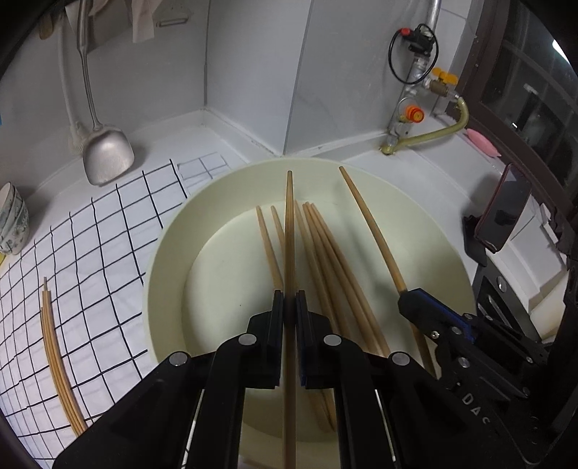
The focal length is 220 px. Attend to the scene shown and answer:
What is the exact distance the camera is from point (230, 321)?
177 millimetres

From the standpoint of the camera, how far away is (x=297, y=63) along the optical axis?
0.19m

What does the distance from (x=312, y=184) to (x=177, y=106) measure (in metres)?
0.34

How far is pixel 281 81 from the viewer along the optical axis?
22.2 centimetres

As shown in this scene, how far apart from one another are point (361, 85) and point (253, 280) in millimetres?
328

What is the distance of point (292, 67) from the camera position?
0.20m

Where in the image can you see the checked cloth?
(90, 260)

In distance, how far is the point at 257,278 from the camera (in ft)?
0.67

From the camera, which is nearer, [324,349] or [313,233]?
[324,349]

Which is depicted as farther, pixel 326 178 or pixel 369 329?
pixel 326 178

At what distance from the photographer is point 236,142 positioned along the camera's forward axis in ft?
1.16

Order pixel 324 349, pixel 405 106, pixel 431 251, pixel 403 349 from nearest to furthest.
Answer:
pixel 324 349 → pixel 403 349 → pixel 431 251 → pixel 405 106

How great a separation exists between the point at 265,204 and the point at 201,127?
0.30m

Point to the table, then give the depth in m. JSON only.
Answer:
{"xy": [205, 142], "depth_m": 0.370}

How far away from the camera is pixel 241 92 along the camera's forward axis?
11.39 inches

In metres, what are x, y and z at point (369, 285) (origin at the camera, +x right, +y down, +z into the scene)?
(0.084, 0.046, 0.217)

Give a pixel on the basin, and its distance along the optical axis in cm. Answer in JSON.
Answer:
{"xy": [426, 216], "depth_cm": 21.4}

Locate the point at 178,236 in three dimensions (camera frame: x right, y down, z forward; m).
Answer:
(-0.091, -0.004, 0.167)

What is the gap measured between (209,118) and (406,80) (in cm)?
41.1

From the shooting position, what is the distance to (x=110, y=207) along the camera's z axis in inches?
9.32
